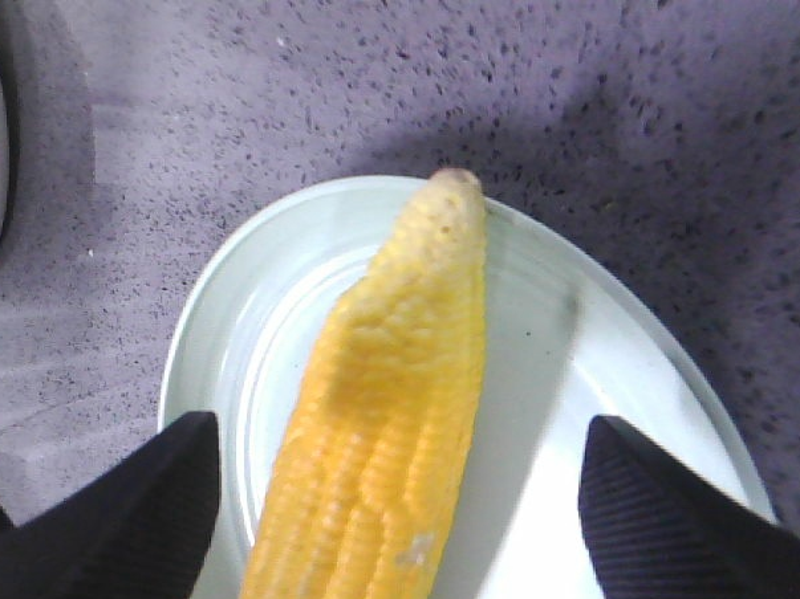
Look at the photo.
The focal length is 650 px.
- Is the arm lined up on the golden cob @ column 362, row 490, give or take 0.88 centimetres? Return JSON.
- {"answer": false}
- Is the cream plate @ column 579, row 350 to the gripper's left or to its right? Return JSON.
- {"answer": "right"}
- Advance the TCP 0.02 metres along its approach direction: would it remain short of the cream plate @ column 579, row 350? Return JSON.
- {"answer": true}
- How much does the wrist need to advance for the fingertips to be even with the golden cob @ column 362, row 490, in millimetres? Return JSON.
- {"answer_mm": 13}
